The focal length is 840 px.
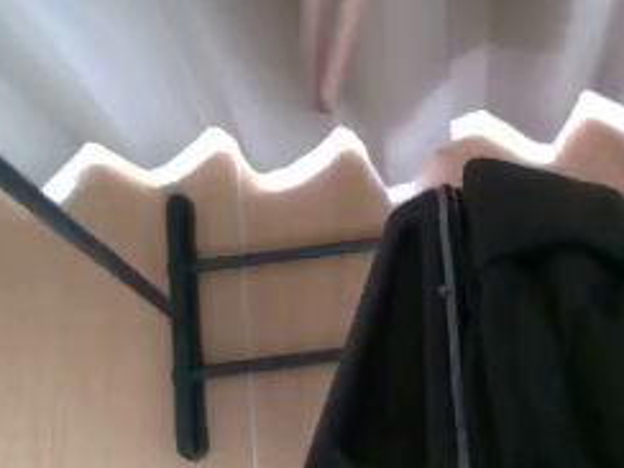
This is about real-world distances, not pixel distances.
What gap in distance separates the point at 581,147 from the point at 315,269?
1.520 feet

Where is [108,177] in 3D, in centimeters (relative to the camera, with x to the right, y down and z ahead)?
(-31.7, -9.0, 140.2)

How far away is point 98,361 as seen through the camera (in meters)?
1.31

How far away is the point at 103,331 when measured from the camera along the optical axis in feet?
4.36

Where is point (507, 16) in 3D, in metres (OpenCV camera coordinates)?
(0.246, -0.271, 1.032)

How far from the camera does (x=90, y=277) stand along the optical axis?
1363mm

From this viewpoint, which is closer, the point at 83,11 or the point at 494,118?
the point at 83,11

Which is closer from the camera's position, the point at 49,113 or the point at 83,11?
the point at 83,11

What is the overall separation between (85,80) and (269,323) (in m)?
0.43

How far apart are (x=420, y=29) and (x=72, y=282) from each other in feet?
2.31

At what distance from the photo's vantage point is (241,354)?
1.28m

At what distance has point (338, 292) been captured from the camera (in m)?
1.28

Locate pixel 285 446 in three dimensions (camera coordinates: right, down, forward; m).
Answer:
(-0.034, 0.305, 1.222)

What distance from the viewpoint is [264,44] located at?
103.1 cm

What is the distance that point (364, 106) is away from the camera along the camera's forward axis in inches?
44.10

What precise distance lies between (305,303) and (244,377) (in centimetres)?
14.2

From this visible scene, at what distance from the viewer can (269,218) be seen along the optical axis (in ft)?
4.41

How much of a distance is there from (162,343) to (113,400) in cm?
10.7

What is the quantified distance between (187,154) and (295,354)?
354 mm

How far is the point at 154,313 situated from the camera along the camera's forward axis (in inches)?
52.18
